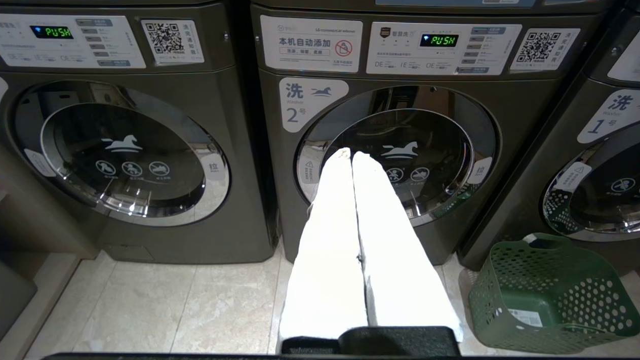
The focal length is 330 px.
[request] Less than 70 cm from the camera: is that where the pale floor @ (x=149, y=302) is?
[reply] no
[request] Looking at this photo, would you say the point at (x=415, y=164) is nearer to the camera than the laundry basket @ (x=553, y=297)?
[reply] yes
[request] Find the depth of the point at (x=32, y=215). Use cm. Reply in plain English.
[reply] The estimated depth of the point at (x=32, y=215) from the camera is 114.0 cm.
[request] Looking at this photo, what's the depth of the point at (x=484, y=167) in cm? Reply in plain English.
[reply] Along the camera's viewing axis, the point at (x=484, y=167) is 91.6 cm out.
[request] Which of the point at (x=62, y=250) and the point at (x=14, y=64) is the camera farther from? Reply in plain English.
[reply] For the point at (x=62, y=250) versus the point at (x=14, y=64), the deeper object is the point at (x=62, y=250).
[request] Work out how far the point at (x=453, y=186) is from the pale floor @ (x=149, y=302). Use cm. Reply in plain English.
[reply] The point at (x=453, y=186) and the pale floor @ (x=149, y=302) are 116.4 cm apart.
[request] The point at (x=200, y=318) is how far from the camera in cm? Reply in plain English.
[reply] The distance between the camera and the point at (x=200, y=318) comes out to 121.8 cm.
